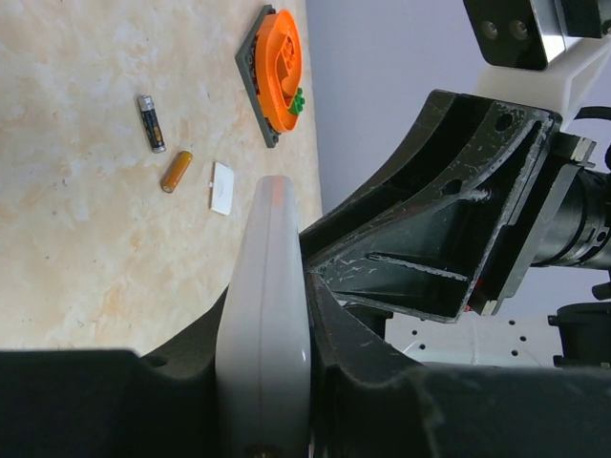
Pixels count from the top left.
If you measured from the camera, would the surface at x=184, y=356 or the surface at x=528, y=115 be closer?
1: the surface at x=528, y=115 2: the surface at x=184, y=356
2: the surface at x=184, y=356

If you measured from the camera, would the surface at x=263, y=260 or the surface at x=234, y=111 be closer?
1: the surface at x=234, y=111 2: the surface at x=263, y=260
2: the surface at x=263, y=260

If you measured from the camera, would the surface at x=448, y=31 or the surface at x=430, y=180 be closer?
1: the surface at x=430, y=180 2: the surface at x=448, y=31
1: the surface at x=430, y=180

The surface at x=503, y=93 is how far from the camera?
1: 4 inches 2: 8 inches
2: 8 inches

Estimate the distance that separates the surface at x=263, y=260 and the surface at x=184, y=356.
1 inch

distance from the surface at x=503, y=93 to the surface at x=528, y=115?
2 inches

